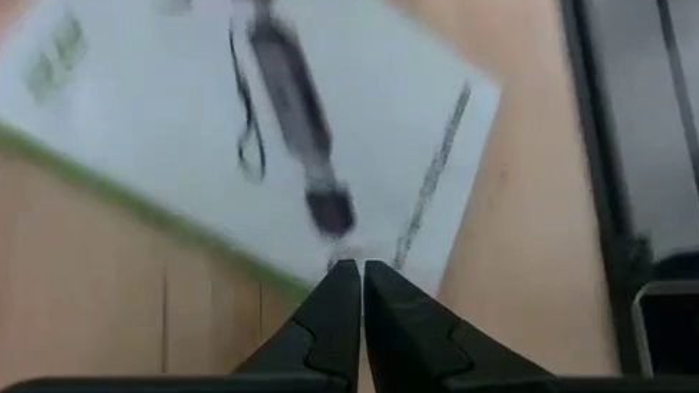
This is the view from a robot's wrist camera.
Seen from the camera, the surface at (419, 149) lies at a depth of 14 cm.
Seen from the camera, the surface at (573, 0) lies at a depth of 21 cm.
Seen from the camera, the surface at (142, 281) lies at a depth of 11 cm.
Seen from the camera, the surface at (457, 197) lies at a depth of 14 cm.
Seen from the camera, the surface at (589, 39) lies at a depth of 20 cm.
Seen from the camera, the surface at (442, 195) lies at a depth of 14 cm.
